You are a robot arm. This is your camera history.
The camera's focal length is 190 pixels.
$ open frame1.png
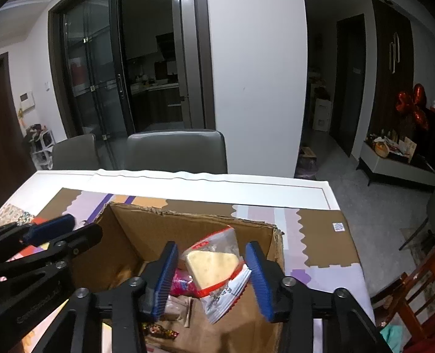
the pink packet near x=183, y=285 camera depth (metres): 0.23
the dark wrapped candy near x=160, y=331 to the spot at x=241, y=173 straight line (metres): 1.31
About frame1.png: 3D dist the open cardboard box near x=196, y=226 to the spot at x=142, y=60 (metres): 3.92
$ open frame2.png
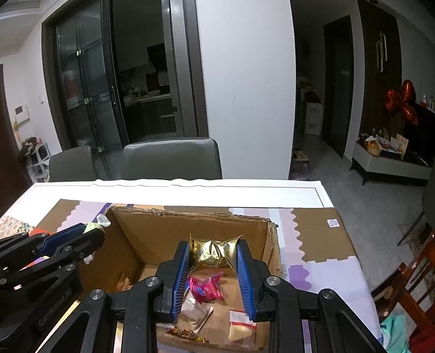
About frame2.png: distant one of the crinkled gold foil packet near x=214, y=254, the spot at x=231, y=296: spot at x=231, y=296
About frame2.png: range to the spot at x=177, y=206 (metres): 0.48
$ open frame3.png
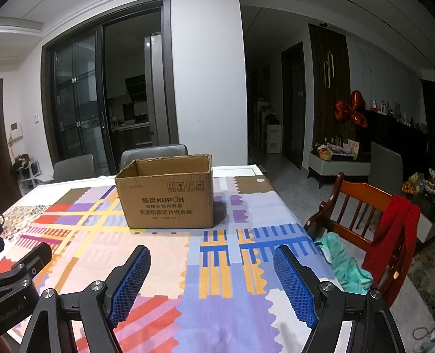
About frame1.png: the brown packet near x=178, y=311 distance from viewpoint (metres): 0.20
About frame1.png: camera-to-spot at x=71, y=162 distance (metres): 0.74
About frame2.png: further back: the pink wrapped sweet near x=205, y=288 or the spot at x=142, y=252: spot at x=142, y=252
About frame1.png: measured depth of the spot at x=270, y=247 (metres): 0.21
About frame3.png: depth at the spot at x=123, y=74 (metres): 3.06
